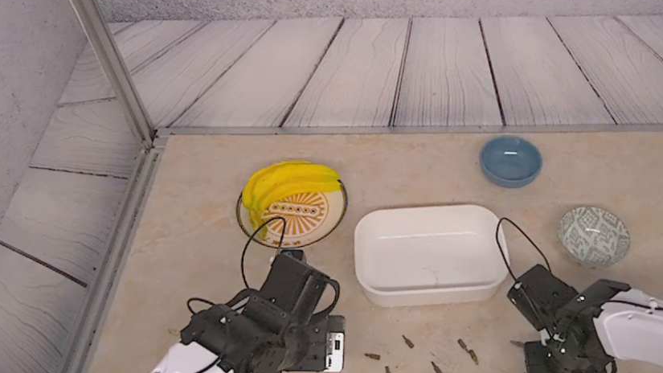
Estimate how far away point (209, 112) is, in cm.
124.2
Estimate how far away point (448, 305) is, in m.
0.974
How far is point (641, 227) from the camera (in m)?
1.069
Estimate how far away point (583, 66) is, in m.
1.161
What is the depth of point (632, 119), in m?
1.265
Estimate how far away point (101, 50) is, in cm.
108.3
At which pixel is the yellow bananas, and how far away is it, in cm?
(266, 184), 107.4 cm
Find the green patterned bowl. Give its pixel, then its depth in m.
(592, 237), 1.050 m
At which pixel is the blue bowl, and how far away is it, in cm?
(505, 161), 115.5 cm
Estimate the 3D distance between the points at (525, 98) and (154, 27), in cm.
71.3
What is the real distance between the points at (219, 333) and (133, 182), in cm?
75.3
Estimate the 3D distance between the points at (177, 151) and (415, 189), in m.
0.491
